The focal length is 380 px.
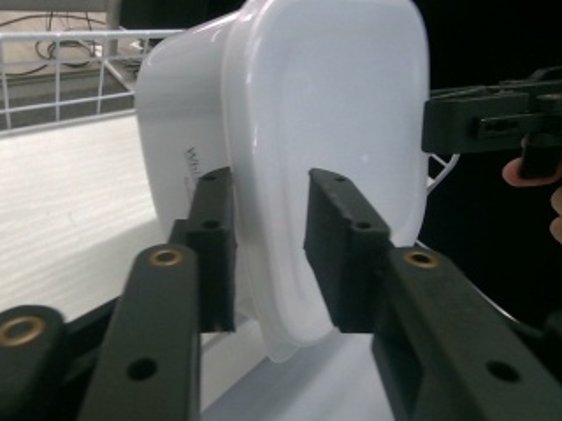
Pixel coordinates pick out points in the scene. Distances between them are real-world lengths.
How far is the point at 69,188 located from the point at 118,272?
13.3 centimetres

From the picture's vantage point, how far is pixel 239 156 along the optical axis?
0.126m

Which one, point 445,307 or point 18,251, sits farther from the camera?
point 18,251

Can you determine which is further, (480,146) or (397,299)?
(480,146)

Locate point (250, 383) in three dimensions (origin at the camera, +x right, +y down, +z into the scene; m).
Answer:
(-0.029, 0.162, 0.354)

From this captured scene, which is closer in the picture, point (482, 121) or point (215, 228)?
point (215, 228)

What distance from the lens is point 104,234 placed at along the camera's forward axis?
1.295ft

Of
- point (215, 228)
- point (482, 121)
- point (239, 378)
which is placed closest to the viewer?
point (215, 228)

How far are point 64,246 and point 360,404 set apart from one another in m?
0.338

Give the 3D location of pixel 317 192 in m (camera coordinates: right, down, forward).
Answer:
(0.009, -0.005, 0.104)

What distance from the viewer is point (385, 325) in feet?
0.261

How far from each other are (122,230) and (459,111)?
351 millimetres

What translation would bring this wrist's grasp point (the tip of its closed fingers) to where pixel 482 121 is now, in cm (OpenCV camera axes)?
(8.5, -4.0, 5.8)

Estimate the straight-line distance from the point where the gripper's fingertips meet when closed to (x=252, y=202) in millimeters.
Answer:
22

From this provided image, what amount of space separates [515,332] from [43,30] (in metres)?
2.142

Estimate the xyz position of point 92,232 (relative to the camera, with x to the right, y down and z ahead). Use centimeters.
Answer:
(-20.2, 2.4, 39.0)

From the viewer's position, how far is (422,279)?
7.2cm

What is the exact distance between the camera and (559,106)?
0.166 metres

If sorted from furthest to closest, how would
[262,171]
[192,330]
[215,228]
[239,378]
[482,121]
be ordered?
1. [239,378]
2. [482,121]
3. [262,171]
4. [215,228]
5. [192,330]

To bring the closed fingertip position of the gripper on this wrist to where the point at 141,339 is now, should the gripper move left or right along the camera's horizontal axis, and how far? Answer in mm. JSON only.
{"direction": "left", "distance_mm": 20}

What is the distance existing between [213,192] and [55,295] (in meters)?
0.300

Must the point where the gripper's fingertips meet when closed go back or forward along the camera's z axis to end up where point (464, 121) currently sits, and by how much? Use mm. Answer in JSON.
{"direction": "forward", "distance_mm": 60}

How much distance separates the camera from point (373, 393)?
400 millimetres

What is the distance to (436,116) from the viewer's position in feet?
0.579

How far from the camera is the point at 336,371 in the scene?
0.400 metres

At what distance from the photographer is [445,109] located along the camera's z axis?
6.79 inches
